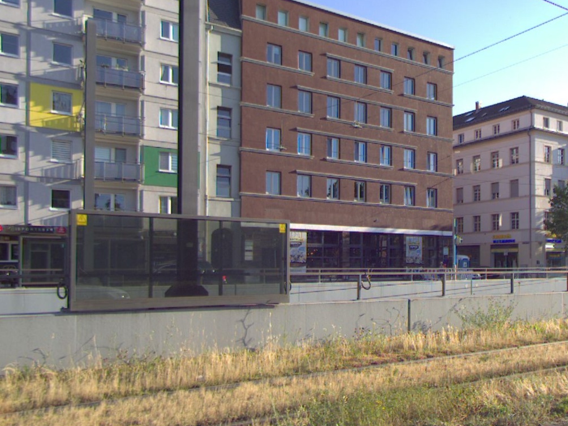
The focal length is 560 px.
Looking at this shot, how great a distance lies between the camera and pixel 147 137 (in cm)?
3787

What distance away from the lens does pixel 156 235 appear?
4017 centimetres

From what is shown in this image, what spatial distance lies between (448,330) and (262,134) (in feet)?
110

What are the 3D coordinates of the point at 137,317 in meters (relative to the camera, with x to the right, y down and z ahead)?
(-1.91, 1.34, 7.59)

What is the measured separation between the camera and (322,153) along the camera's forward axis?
43.9m

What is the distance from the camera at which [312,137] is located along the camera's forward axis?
4364 centimetres

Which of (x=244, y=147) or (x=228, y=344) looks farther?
(x=244, y=147)

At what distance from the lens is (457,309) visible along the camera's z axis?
10.3 meters

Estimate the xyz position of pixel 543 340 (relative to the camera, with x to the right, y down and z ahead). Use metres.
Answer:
(4.27, 2.01, 8.63)

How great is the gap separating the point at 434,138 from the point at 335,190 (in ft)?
37.8

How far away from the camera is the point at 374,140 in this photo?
46.3m

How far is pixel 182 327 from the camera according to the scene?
787 cm

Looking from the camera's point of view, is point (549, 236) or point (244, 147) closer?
point (244, 147)

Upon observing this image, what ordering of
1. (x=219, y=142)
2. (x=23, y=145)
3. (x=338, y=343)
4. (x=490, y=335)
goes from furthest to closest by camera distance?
(x=219, y=142)
(x=23, y=145)
(x=490, y=335)
(x=338, y=343)

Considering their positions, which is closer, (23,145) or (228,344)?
(228,344)

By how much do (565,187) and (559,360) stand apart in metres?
49.7

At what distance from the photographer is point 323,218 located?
43.3 meters

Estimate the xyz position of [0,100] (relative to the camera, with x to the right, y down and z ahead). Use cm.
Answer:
(-1594, -607, 3444)

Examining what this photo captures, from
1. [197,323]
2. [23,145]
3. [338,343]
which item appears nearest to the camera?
[197,323]

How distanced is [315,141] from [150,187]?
13.2 meters

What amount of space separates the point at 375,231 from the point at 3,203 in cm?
2760

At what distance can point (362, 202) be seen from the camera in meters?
45.4

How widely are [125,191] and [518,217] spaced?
40127 mm
